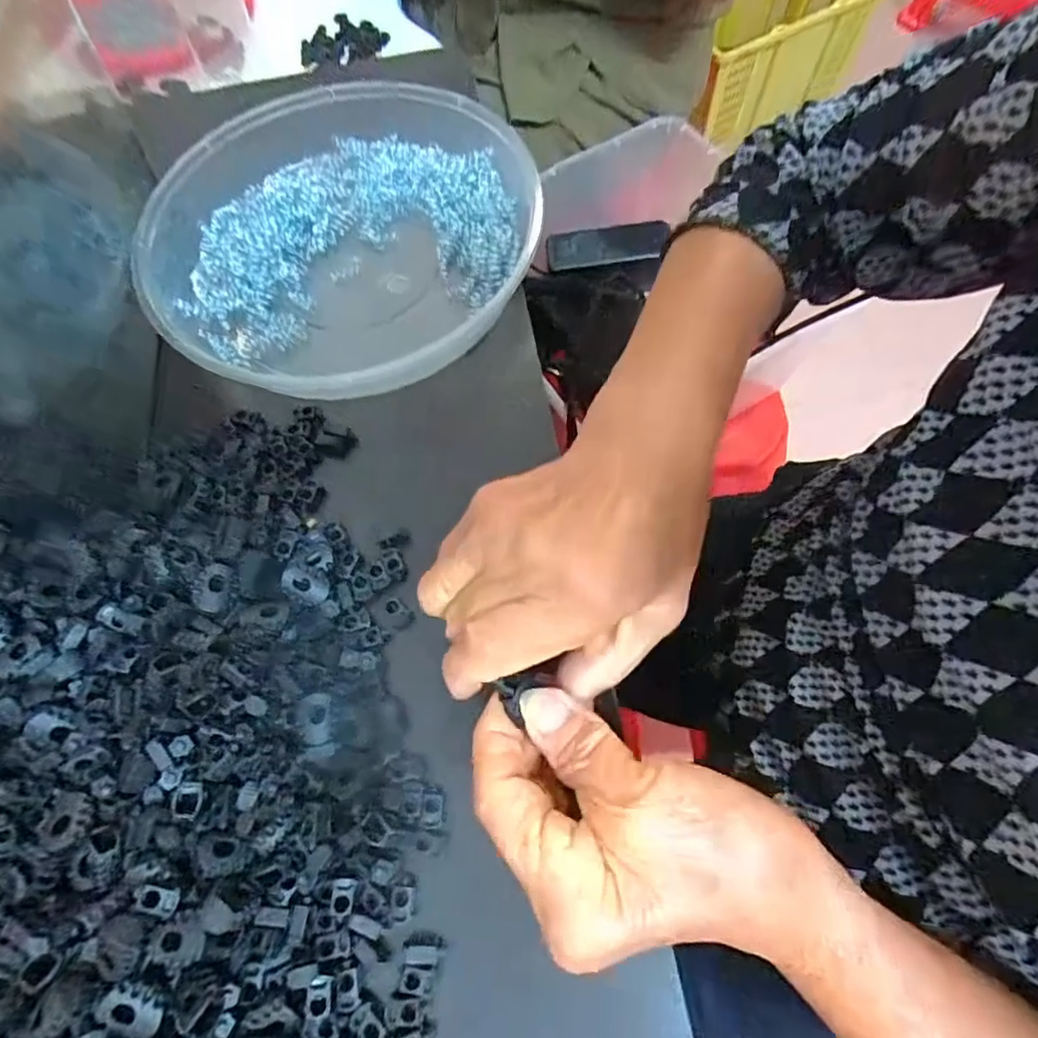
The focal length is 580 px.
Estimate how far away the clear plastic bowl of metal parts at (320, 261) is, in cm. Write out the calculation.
Edges: (131, 240), (537, 240)
Actual size ≈ 25.1 cm
Apparent size = 537 - 131 = 406 px
Depth = focal length * actual size / apparent size = 580 * 25.1 / 406 = 35.9 cm
